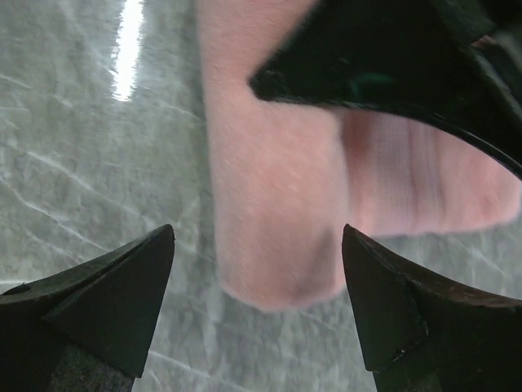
Right now, the pink towel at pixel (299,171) is 0.037 meters from the gripper tips.
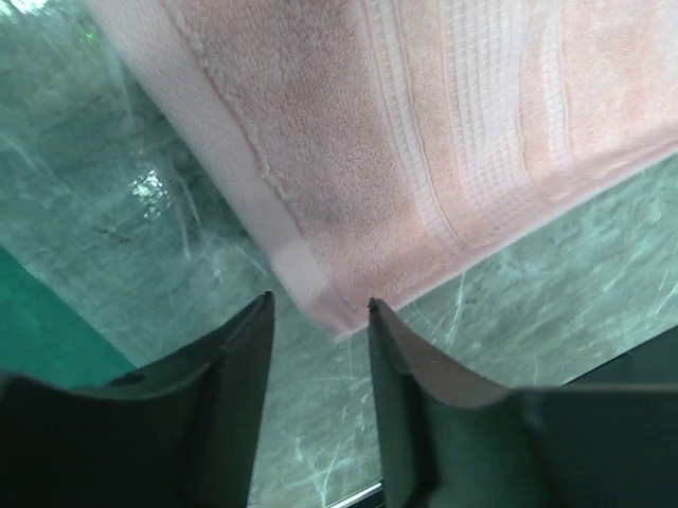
Right now, the pink towel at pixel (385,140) is 0.066 meters from the gripper tips.
